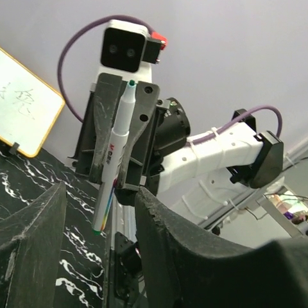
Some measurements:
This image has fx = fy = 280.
Along the viewing direction, how far away is the pen at (118,147)?
=> 157 millimeters
Can you measure the pen at (118,147) to the spot at pixel (38,21)?
=> 669 millimeters
From where the camera is, is the spot at pixel (94,50) the more distant one compared to the spot at pixel (107,196)?
=> Yes
Checking: how far is the spot at pixel (280,21) from my camera right now?
=> 743 millimeters
